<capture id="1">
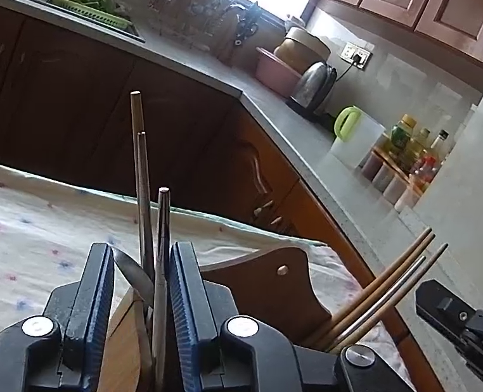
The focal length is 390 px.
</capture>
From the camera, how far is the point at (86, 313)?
8.3 cm.
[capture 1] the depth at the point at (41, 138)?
Approximately 111.4 cm.
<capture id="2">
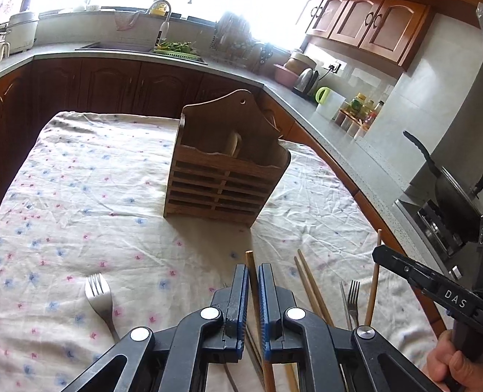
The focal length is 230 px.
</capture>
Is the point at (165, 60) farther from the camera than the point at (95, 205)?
Yes
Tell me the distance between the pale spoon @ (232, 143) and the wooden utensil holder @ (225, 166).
I get 3.1 cm.
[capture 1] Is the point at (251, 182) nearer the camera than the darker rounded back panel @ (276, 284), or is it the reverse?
That would be the darker rounded back panel @ (276, 284).
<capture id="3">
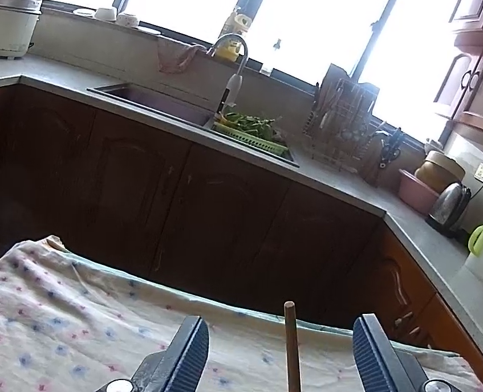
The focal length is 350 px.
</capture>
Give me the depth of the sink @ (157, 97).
Close to 151.3 cm.
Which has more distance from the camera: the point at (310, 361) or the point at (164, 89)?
The point at (164, 89) lies farther out.
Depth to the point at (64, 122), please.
It's 109.8 cm away.
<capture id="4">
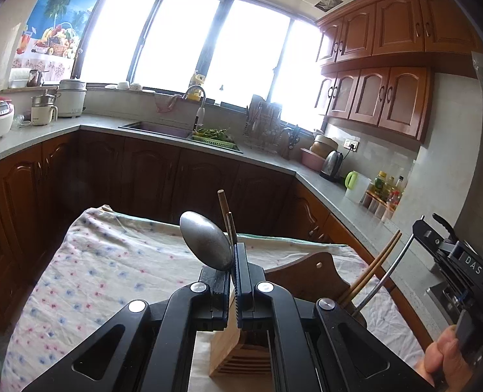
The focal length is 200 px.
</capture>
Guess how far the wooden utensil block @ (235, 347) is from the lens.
The depth is 12.7 cm.
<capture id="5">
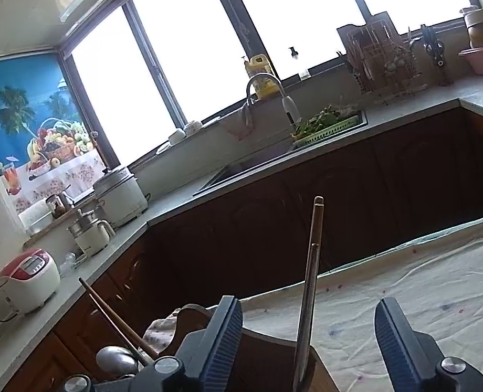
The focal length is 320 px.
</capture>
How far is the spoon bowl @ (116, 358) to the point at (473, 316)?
About 34.3 cm, straight-line.
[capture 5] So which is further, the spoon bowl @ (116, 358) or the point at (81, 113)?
The more distant is the point at (81, 113).
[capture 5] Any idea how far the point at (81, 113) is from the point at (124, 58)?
It's about 53.4 cm.
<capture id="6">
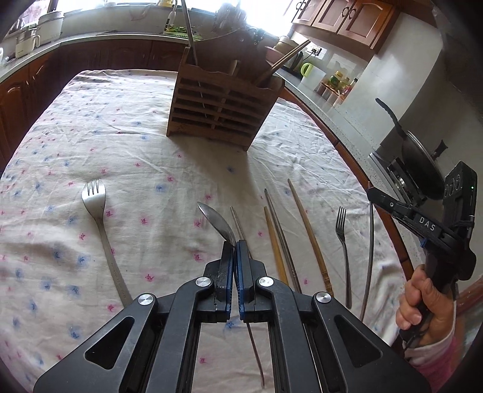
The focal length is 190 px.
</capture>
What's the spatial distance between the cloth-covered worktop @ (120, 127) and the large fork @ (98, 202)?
Close to 14.9 cm.
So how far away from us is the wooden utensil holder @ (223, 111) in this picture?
Around 25.1 cm.
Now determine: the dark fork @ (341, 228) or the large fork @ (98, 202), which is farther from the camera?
The more distant is the dark fork.
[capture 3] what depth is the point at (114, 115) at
Estimated at 109.3 cm.
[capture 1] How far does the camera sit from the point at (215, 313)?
It's about 9.3 cm away.
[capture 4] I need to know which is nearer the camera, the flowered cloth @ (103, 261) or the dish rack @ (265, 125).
The flowered cloth, it seems.
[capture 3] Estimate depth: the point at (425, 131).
Its depth is about 183.3 cm.
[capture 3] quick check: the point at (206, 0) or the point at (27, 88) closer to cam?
That's the point at (27, 88).
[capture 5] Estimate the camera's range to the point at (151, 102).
Maybe 212.6 cm.
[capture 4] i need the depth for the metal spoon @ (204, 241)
Estimated at 9.1 cm.
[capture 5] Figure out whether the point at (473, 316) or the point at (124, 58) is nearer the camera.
The point at (473, 316) is in front.
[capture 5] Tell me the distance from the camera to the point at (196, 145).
191.8 cm, roughly.
